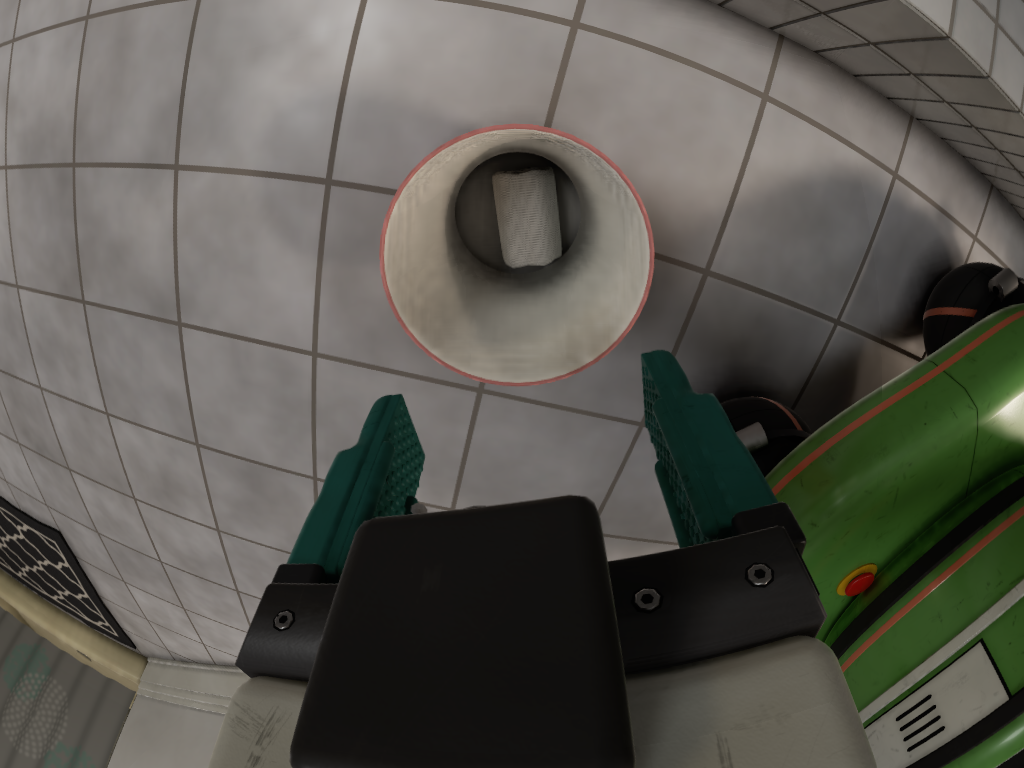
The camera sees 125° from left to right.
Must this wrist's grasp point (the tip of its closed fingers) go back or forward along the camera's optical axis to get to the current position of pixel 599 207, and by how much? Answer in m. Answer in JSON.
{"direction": "forward", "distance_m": 0.205}

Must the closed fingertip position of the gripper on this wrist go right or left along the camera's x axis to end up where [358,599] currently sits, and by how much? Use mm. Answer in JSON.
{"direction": "left", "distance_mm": 22}

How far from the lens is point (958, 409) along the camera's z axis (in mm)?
259

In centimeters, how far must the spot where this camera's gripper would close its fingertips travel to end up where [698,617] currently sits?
10.6

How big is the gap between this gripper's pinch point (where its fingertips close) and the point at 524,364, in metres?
0.180

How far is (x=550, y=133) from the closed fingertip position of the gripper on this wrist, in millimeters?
171

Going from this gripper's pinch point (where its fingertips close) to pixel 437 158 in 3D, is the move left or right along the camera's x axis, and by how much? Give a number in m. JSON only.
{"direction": "left", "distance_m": 0.049}

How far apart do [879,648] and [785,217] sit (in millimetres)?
447

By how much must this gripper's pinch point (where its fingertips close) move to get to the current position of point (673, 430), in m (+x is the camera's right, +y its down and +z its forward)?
(0.035, 0.003, -0.047)

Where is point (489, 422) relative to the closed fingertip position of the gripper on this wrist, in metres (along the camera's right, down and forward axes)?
(-0.032, 0.038, 0.409)

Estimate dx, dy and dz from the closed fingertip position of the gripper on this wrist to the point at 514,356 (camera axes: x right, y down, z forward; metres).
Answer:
(-0.003, -0.028, 0.187)

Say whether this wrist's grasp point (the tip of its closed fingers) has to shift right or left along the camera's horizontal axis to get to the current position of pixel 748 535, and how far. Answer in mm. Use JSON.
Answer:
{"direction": "right", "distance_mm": 34}

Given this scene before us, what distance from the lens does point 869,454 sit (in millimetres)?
292

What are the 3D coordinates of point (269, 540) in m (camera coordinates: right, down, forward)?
(-0.416, 0.268, 0.704)

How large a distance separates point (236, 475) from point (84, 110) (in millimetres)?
577

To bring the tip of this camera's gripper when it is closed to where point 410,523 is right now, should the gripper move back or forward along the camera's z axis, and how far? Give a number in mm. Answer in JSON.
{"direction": "back", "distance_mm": 103}

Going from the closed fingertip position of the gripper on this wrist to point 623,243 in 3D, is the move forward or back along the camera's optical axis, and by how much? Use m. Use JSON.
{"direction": "forward", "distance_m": 0.163}

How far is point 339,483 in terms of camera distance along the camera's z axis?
4.60 inches

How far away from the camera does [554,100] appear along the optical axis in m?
0.385

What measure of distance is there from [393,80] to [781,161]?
39.9cm
